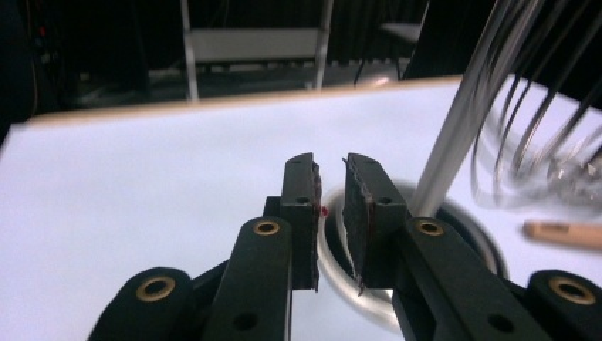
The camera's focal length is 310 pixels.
estimated depth of the surface at column 393, row 157:
34 centimetres
estimated depth of the surface at column 413, row 17:
220 centimetres
estimated depth of the surface at column 368, row 50:
227 centimetres
